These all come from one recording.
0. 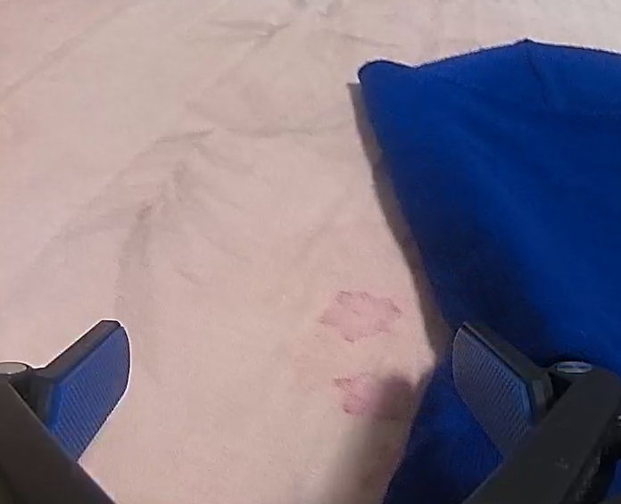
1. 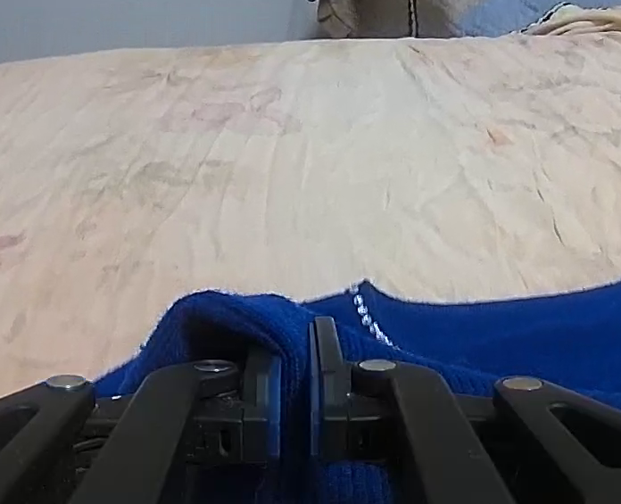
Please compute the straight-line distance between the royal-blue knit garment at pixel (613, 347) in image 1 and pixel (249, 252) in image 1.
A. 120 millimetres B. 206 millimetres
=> B
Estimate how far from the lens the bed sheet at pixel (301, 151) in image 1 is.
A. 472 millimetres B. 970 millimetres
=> A
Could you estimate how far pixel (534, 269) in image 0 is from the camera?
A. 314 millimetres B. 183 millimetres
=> B
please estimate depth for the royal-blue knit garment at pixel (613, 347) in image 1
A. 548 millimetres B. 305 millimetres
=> B
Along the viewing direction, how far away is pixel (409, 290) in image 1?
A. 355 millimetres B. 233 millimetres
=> A
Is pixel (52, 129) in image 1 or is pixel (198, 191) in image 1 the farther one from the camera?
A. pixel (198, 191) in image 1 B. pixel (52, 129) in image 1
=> B
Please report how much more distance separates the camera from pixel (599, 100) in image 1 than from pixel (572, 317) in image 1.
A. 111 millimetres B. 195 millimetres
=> B
